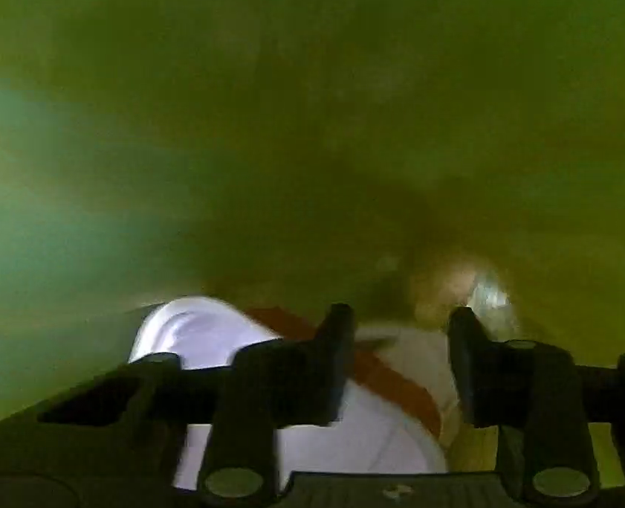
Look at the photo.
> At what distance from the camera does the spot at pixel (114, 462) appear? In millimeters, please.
62 mm
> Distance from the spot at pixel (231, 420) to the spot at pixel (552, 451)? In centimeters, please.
4.3 cm
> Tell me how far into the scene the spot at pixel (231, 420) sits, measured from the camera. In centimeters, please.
7.5 cm
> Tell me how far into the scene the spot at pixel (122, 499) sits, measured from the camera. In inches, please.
2.2 in
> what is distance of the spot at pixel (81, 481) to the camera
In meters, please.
0.058 m
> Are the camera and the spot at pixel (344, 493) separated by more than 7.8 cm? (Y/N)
N
